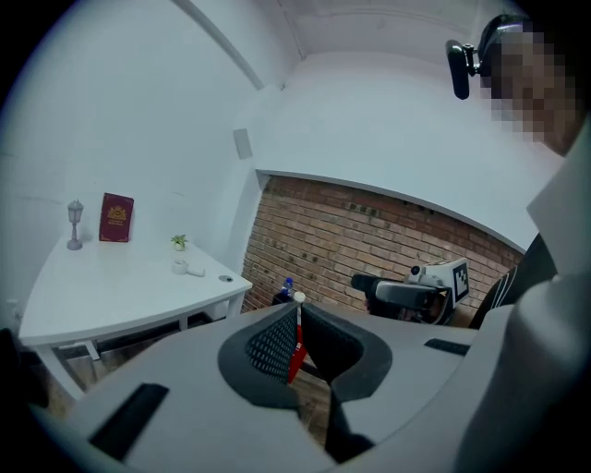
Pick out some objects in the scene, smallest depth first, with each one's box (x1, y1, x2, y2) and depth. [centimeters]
- small green potted plant: [171, 235, 188, 251]; 62.8 cm
- blue bottle: [282, 277, 294, 298]; 86.1 cm

